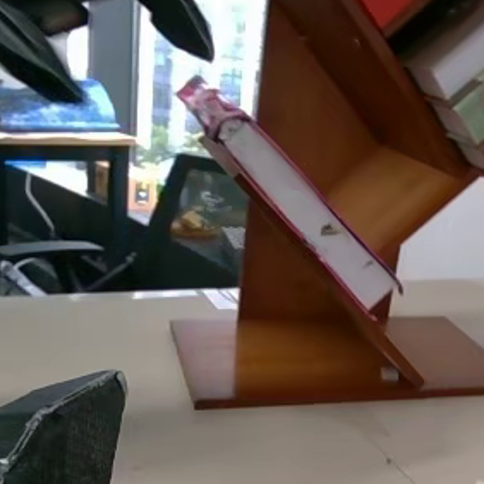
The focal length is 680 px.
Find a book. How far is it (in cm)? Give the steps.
Position in the image: (287, 186)
Endpoints: (184, 87), (386, 298)
Size in pixels = √((386 − 184)² + (298 − 87)²) = 292 px
Real size ≈ 21.2 cm
Depth = focal length × real size ÷ size in pixels = 680 × 21.2 ÷ 292 = 49.4 cm
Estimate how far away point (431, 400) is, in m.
0.55
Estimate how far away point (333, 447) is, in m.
0.47
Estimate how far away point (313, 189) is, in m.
0.47
